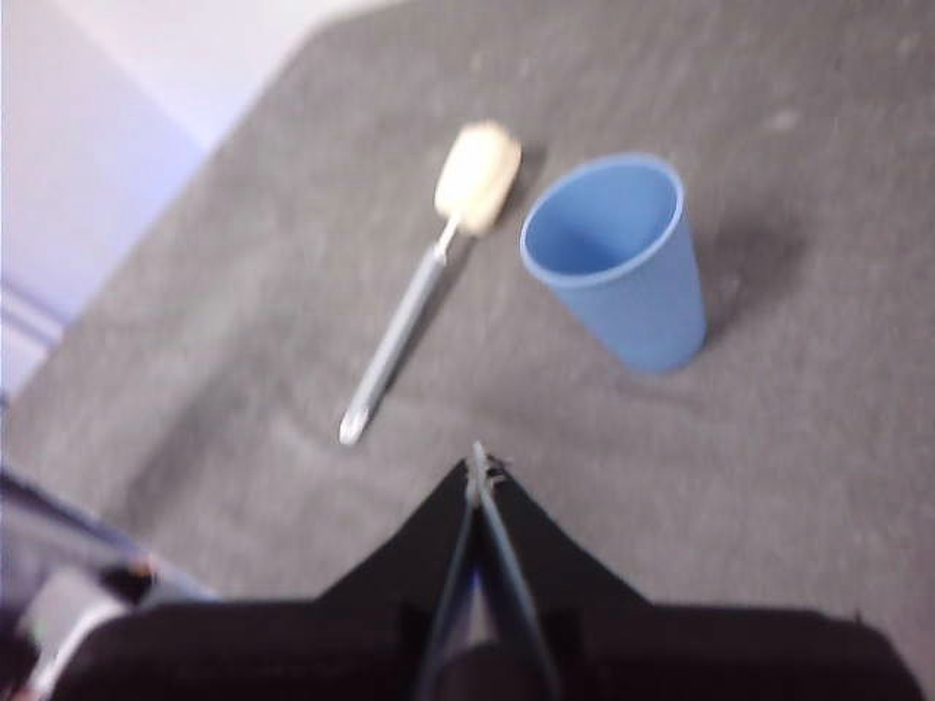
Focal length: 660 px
**Locate the grey handle in 3D relative to the camera. Output x, y, z in millimeters, where the axes are x right, y up, z forward.**
(-76, -18, 490)

**Estimate the offset from the camera to the sky-blue ribbed cup in millimeters, expressed along x right, y up, z forward.**
(73, 63, 383)

